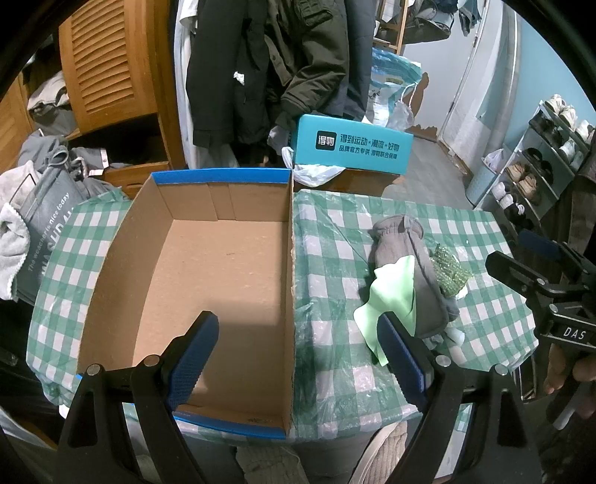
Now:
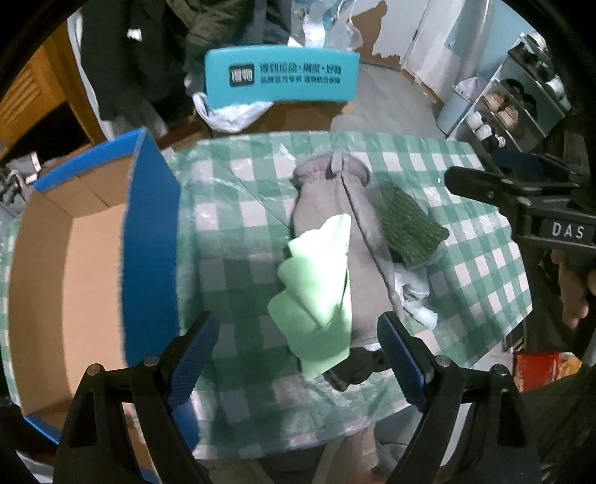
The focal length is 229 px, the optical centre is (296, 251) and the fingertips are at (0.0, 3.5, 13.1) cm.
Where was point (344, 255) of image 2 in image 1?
[411, 284]
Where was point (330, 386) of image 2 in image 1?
[393, 377]
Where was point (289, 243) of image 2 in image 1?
[374, 271]
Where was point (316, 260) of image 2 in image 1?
[392, 284]
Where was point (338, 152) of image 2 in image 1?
[407, 215]
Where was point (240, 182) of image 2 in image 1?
[335, 226]
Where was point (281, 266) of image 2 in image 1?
[371, 284]
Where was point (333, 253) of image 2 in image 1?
[403, 281]
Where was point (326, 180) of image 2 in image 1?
[398, 233]
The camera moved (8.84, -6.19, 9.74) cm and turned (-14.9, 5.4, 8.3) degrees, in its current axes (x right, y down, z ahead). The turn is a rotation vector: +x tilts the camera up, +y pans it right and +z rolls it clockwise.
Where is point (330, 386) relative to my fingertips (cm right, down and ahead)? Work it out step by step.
Match in image 1: (393, 377)
Lens distortion: significant, but it mostly cancels in the depth
Without the rotation = (393, 377) rotated by (14.9, -5.4, -8.3) degrees = (372, 294)
Shift in y = 294 − 386 = -92 px
Pixels from centre = 294 − 251 = 43 px
Depth = (focal length × move down − pixels from centre × move ahead) ÷ shift = (229 × (-6.19) − 43 × 9.74) ÷ (-92) = (-1417.51 − 418.82) ÷ (-92) = -1836.33 ÷ (-92) = 20.0 cm
Right of the camera ≈ 3.5 cm
Down from the camera ≈ 13.6 cm
Offset = (right, down, depth) − fingertips = (3.5, 13.6, 20.0) − (0.0, 3.5, 13.1) = (3.5, 10.1, 6.9) cm
Between the fingers? no
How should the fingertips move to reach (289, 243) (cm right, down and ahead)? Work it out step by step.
Match in image 1: (374, 271)
Lens distortion: too large to triangulate
Depth ≈ 22.4 cm
Right of the camera = (x − centre x) × depth ÷ focal length = (289 − 296) × 22.4 ÷ 229 = -0.7 cm
Down from the camera = (y − centre y) × depth ÷ focal length = (243 − 251) × 22.4 ÷ 229 = -0.8 cm
Offset = (right, down, depth) − fingertips = (-0.7, -0.8, 22.4) − (0.0, 3.5, 13.1) = (-0.7, -4.3, 9.3) cm
Between the fingers? no
